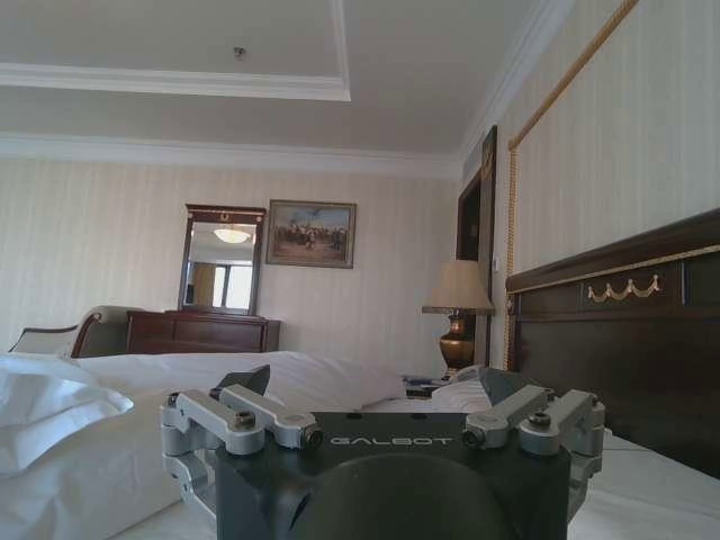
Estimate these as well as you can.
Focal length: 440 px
Could you estimate how much farther the point at x=181, y=212 is from the camera than the point at x=514, y=198?
[A] 1.61 meters
[B] 0.74 meters
A
please estimate depth for the point at x=137, y=107
[A] 11.90 meters
[B] 3.34 meters
[C] 1.77 meters
[D] 6.30 meters
B
If I'm looking through this camera, how far away is the point at x=507, y=75?
[A] 0.54 meters
[B] 0.90 meters
[C] 1.52 meters
[D] 2.55 meters
D
From this vantage point, how far off is the point at x=91, y=252?
[A] 3.92 meters
[B] 8.41 meters
A
